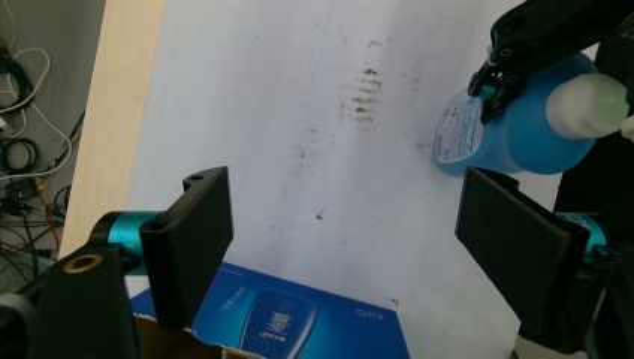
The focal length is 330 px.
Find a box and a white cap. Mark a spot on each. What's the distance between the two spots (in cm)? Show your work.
Box: pixel (266, 317), depth ≈ 30.0 cm
White cap: pixel (586, 105), depth ≈ 15.8 cm
Offset in the image plane ≈ 24.4 cm
Depth offset = 30.0 - 15.8 = 14.2 cm
Straight-line distance = sqrt(offset in the image plane^2 + depth offset^2) = sqrt(24.4^2 + 14.2^2) = 28.2 cm
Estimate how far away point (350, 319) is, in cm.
33.8
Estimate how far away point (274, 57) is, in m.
0.389
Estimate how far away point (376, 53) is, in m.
0.378
